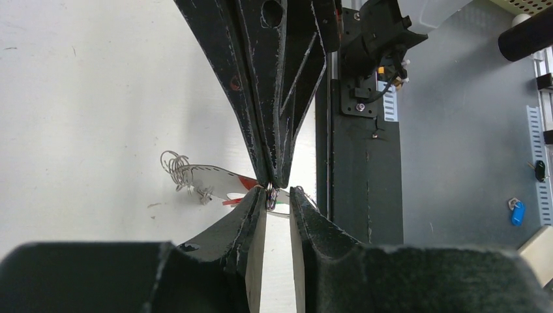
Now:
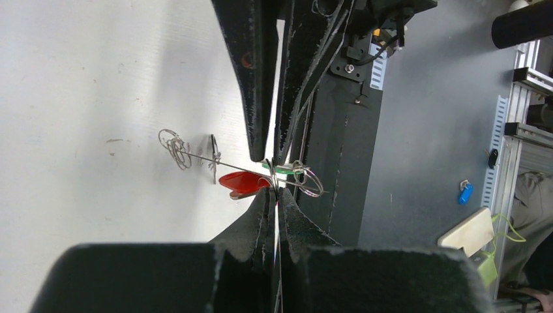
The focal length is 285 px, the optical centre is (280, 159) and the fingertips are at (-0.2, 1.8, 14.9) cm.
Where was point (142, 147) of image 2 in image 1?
[178, 208]
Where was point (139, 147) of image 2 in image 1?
[175, 208]
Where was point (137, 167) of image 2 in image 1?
[175, 226]
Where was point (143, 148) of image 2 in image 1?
[180, 209]
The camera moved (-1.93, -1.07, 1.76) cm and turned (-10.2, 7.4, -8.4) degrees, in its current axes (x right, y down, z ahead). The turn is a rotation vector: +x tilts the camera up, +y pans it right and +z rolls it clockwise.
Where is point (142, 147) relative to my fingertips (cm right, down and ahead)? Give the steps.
Match in image 1: (178, 208)
Lens distortion: small
With the camera's turn undone = (178, 208) rotated by (10.2, -7.4, 8.4) degrees = (133, 139)
Parallax in x = 133 − 142 = -9 px, too small to triangulate
Depth ≈ 34.7 cm
Right of the camera = (x − centre x) × depth ÷ focal length = (142 − 280) × 34.7 ÷ 285 = -16.8 cm
Down from the camera = (y − centre y) × depth ÷ focal length = (147 − 159) × 34.7 ÷ 285 = -1.5 cm
Offset = (right, down, depth) − fingertips = (-16.8, -1.5, 34.7) − (-0.2, 1.8, 14.9) = (-16.6, -3.3, 19.8) cm
Between the fingers? no
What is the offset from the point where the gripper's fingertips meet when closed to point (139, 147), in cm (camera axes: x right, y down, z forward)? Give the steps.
Match in image 1: (175, 208)
Lens distortion: small
With the camera's turn undone = (175, 208) rotated by (10.2, -7.4, 8.4) degrees = (130, 139)
Parallax in x = 130 − 139 = -9 px, too small to triangulate
Depth ≈ 34.6 cm
Right of the camera ≈ -17.3 cm
Down from the camera ≈ -1.4 cm
Offset = (right, down, depth) − fingertips = (-17.3, -1.4, 34.6) − (-0.2, 1.8, 14.9) = (-17.1, -3.2, 19.7) cm
Between the fingers? no
